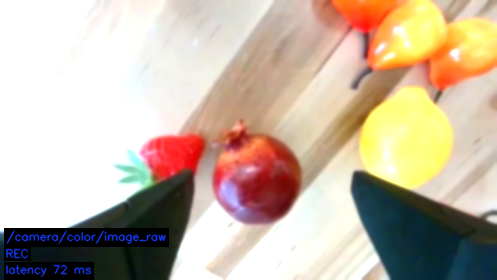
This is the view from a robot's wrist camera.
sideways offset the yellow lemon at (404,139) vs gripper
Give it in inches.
Something like 2.6 inches right.

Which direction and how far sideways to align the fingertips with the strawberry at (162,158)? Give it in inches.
Probably 2.1 inches left.

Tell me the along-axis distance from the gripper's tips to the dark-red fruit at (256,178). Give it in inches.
Approx. 0.3 inches.

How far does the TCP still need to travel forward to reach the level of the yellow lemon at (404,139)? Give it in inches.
That'd be 0.8 inches.

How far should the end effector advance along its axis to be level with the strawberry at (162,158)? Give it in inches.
0.8 inches or so.

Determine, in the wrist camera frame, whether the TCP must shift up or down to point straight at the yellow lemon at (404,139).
Move up in the image.

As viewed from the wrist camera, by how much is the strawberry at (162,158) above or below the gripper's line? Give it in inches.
Approximately 0.2 inches up.

